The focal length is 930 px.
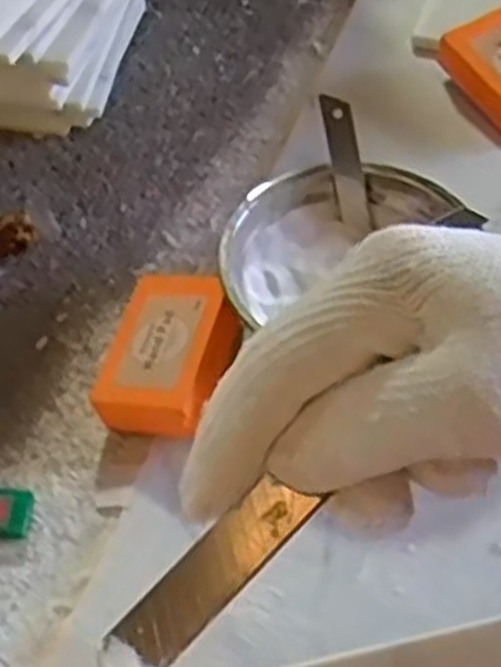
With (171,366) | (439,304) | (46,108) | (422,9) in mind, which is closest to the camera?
(439,304)

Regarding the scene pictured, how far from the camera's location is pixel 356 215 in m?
0.576

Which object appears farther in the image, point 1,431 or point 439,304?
point 1,431

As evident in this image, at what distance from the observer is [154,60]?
2.420 feet

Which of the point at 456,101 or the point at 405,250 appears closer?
the point at 405,250

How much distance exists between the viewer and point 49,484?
516mm

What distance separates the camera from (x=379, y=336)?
24.6cm

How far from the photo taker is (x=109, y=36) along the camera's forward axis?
27.44 inches

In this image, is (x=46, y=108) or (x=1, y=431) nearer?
(x=1, y=431)

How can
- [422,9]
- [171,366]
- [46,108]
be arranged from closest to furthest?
1. [171,366]
2. [46,108]
3. [422,9]

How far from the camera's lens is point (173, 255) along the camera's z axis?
61.2cm

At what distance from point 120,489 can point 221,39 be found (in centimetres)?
40.9

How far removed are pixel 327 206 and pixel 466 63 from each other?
0.172 metres

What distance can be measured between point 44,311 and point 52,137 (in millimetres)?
168

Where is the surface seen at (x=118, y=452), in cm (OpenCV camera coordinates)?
(-7.4, 6.6, 52.5)

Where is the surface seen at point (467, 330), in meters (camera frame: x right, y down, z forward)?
(0.053, -0.001, 0.231)

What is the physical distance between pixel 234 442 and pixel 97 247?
38.6cm

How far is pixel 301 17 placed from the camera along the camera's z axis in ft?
2.499

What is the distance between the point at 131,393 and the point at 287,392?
0.858 feet

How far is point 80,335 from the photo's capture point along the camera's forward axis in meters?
0.578

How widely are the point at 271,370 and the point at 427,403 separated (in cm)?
4.3

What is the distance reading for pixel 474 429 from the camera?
231 mm

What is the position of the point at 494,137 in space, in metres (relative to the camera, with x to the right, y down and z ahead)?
(0.169, -0.136, 0.646)
